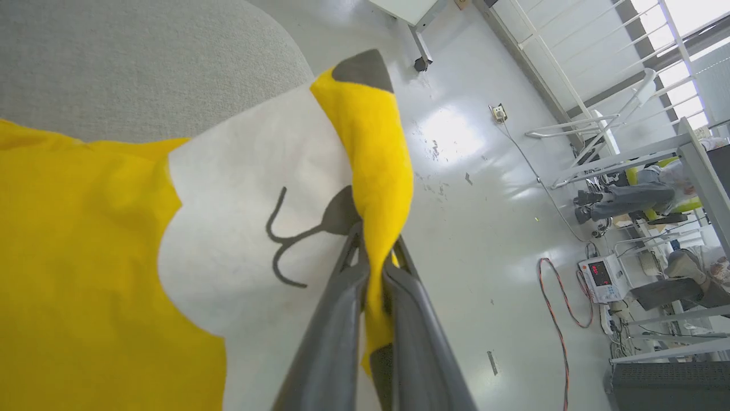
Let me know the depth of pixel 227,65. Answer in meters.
0.244 m or so.
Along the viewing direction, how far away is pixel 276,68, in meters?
I'd say 0.291 m.
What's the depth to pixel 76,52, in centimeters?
About 16.8 cm from the camera.
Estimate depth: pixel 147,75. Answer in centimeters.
I'd say 19.3 cm.
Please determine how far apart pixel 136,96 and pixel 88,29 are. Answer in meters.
That's roughly 0.057 m.
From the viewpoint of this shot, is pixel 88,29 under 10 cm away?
no
